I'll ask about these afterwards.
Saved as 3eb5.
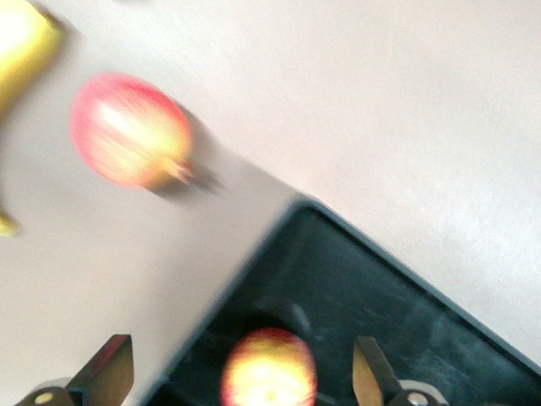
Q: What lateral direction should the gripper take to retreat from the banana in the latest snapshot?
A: Right
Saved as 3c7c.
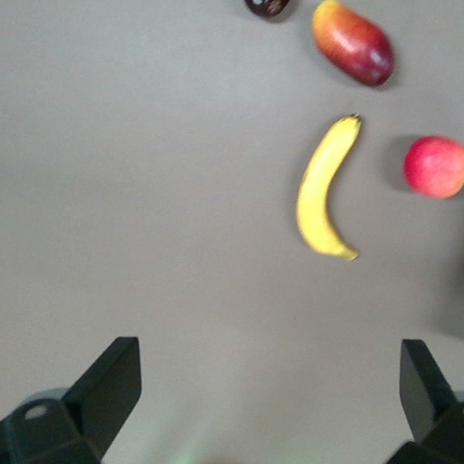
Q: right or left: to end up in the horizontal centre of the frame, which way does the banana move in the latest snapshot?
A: Left
